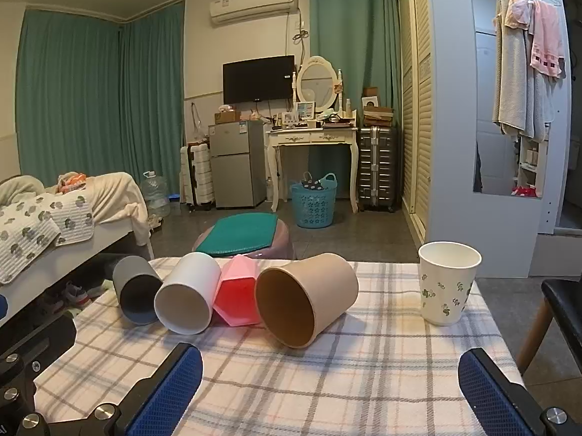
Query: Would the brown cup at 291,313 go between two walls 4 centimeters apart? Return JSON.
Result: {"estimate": false}
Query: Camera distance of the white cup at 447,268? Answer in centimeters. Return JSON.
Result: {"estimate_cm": 30.0}
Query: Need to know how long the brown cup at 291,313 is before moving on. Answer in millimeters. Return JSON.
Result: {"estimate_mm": 114}
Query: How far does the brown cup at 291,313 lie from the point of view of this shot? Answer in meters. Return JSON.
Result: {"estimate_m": 0.356}
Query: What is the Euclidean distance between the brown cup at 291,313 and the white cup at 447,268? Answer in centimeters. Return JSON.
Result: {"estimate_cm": 18.2}
